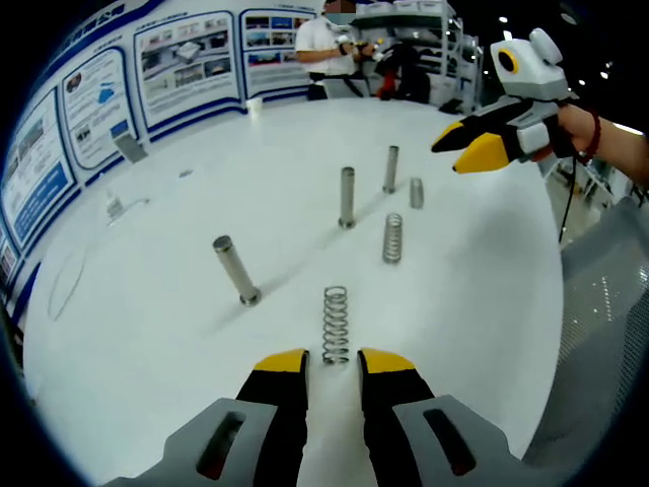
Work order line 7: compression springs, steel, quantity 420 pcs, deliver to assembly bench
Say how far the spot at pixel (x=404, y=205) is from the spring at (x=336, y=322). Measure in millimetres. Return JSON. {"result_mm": 157}
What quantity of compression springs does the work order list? 420 pcs
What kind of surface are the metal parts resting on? They are on a smooth white tabletop.
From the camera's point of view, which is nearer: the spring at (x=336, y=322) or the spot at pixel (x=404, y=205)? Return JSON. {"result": "spring at (x=336, y=322)"}
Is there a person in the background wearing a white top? Yes, a person in a white top is in the background.
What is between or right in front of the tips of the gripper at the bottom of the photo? A metal coil spring is at the tips of the gripper, though it isn't clear whether they are touching it.
